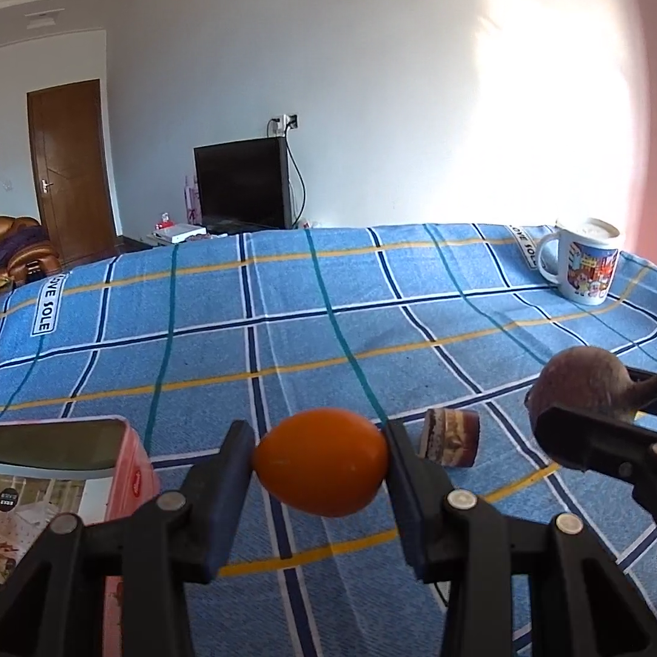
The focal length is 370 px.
### Before I do anything, I need to know how wide the orange at (321,461) is. Report lengths in centimetres. Just the number.
3.6

### Checking: how far is the orange at (321,461) from my camera right now, in centimetres? Just the number.
9.8

